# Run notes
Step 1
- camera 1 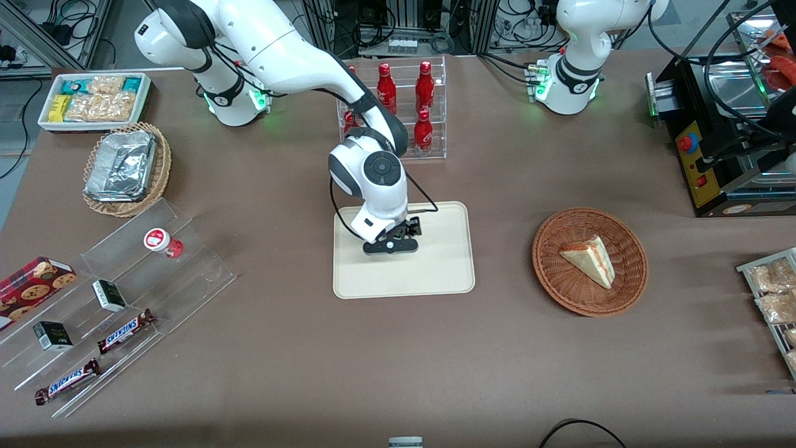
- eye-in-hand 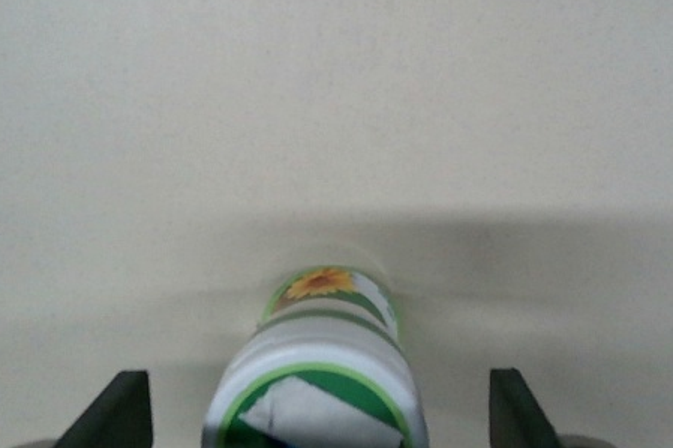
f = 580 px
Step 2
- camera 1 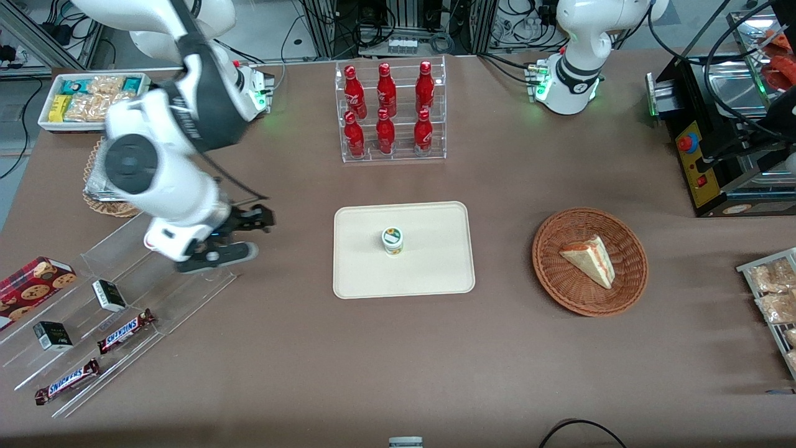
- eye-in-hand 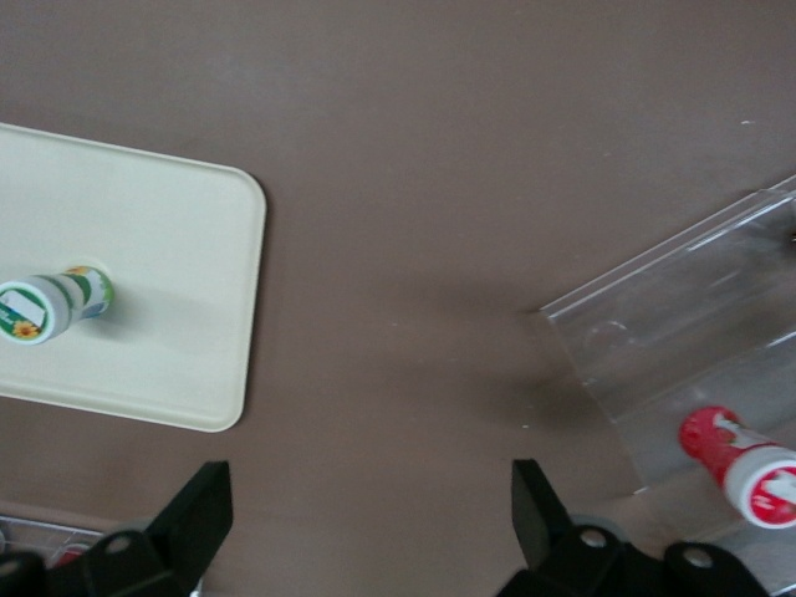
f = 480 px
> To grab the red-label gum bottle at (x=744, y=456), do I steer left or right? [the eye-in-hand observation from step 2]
right
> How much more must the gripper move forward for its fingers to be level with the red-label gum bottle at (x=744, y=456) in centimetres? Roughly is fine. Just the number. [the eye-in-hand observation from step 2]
16
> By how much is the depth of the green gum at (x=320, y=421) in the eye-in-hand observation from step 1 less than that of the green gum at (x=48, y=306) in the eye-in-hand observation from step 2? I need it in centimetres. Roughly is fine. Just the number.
25
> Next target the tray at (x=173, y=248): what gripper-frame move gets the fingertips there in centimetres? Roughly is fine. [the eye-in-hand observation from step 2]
left 21, then up 6, then forward 31
